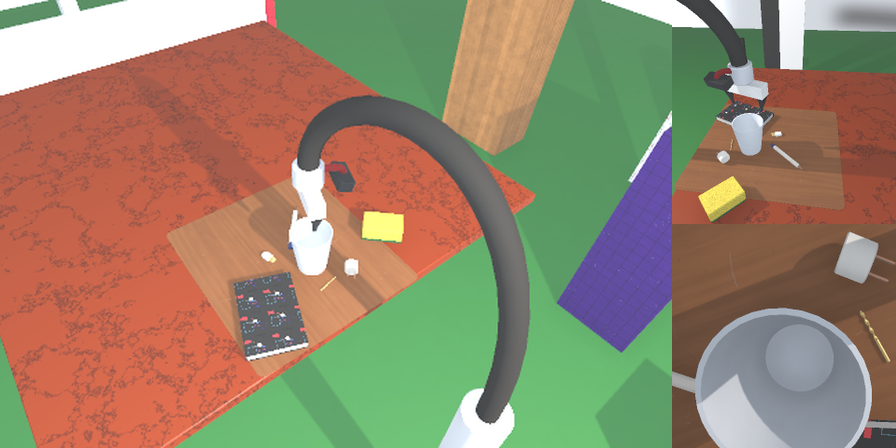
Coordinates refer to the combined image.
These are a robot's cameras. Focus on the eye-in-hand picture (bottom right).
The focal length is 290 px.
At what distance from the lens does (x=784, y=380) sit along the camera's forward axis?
253 millimetres

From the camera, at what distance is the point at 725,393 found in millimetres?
180

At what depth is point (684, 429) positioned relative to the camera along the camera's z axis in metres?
0.277

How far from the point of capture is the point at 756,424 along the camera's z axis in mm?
190

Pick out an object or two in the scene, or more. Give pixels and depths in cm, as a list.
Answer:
- plug [859, 258]: 21.0 cm
- cup [783, 391]: 24.6 cm

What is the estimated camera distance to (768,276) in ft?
0.814

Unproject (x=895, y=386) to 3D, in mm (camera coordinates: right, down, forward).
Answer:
(98, 44, 244)

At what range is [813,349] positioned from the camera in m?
0.246

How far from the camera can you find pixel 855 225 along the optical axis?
0.234 metres

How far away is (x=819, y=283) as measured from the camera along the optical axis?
0.798 ft
